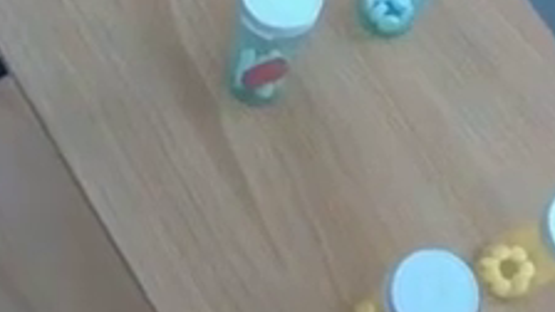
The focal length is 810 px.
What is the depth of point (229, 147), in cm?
30.1
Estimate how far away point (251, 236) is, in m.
0.296
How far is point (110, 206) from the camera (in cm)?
29.6
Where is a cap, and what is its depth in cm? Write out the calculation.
Pixel: (432, 298)
Edges: (387, 294), (479, 294)
Apparent size = 479 - 387 = 92 px
True size ≈ 2.7 cm
Depth = focal length × true size / apparent size = 810 × 2.7 / 92 = 23.8 cm
